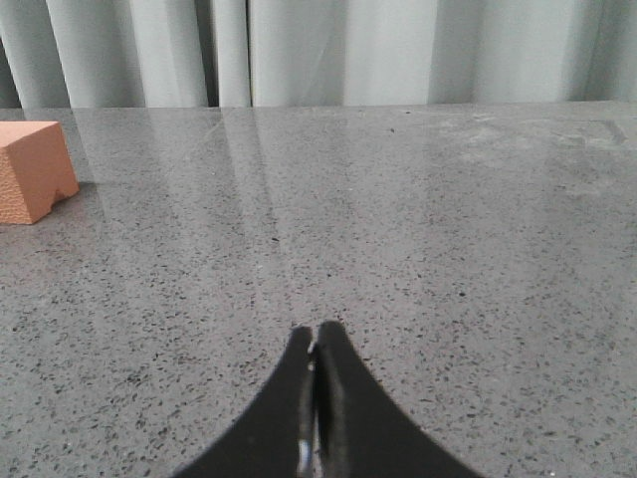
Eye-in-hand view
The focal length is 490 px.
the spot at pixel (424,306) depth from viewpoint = 0.257 m
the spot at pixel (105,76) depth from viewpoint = 0.677 m
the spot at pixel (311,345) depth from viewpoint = 0.101 m
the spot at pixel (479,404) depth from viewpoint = 0.200 m
